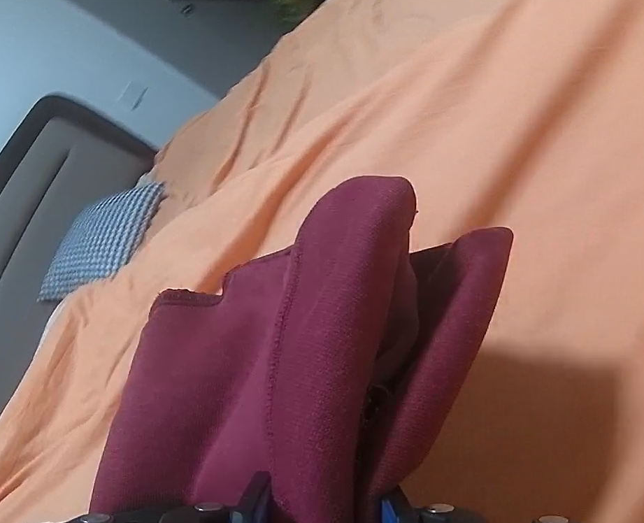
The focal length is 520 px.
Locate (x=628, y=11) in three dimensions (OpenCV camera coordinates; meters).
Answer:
(0.228, -0.205, 0.323)

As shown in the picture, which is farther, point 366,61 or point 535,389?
point 366,61

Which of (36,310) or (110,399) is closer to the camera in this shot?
(110,399)

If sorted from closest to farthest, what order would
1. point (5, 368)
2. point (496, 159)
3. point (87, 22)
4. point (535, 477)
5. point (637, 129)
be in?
point (535, 477) → point (637, 129) → point (496, 159) → point (5, 368) → point (87, 22)

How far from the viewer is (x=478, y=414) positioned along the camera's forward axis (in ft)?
0.864

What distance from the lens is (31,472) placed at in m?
0.731

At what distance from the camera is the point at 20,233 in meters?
1.730

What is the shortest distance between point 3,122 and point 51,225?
652 millimetres

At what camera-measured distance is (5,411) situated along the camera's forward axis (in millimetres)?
807

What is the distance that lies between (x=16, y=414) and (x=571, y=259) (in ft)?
2.987

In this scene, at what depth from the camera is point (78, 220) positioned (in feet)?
5.793

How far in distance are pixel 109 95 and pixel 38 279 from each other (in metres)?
1.146

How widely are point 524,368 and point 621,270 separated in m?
0.075

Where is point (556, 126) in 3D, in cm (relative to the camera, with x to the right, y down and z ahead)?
(16.0, -10.0, 33.3)

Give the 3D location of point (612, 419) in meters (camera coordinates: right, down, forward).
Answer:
(0.135, 0.068, 0.209)

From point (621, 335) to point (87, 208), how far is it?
6.148 feet

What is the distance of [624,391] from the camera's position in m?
0.211

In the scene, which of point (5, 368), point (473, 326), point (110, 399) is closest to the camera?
point (473, 326)

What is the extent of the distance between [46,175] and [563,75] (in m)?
1.981

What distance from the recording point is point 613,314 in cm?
23.4

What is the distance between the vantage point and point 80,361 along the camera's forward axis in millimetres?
899

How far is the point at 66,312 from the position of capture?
982 millimetres

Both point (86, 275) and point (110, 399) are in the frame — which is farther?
point (86, 275)
